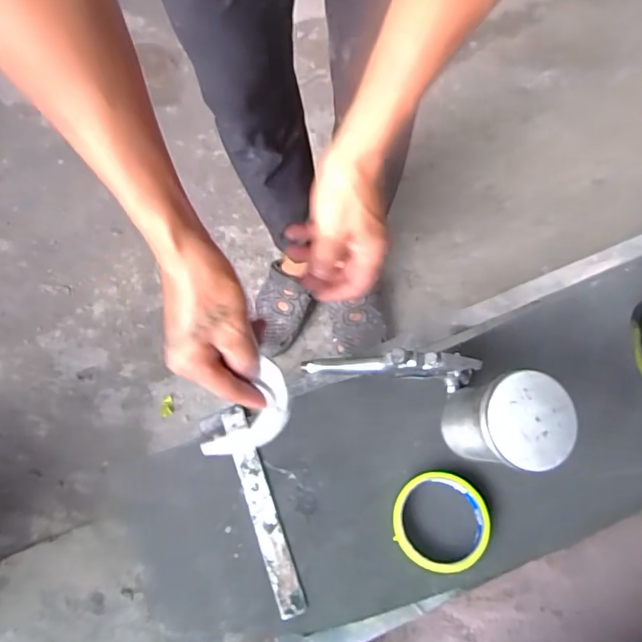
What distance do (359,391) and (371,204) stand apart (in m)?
0.221

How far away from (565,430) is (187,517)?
0.375m

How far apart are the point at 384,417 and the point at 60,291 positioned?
2.563 ft

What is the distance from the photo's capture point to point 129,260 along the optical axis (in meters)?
1.020

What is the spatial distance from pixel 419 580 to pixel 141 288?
0.762 m

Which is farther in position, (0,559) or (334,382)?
(0,559)

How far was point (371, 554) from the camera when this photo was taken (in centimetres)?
48.5

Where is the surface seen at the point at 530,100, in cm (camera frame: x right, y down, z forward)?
(51.3, -53.9, 120.8)

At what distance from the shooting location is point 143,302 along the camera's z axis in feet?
3.240

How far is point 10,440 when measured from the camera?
88.8cm

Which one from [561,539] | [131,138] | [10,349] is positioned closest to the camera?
[131,138]

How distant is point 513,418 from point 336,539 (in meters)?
0.220

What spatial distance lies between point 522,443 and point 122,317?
81.6 centimetres

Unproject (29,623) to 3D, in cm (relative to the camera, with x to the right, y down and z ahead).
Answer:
(-44.5, 46.2, 75.6)

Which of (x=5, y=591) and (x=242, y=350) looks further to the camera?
(x=5, y=591)

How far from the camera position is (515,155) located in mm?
1163

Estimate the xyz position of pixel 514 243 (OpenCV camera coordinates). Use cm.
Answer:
(40.0, -16.0, 102.3)

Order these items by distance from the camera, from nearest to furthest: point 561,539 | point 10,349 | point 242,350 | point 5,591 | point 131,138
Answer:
point 131,138, point 242,350, point 561,539, point 5,591, point 10,349

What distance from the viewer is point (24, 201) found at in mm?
1134

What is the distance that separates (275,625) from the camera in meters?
0.460

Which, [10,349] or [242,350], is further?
[10,349]

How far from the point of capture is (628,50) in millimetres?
1326

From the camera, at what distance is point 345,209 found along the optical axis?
1.332ft
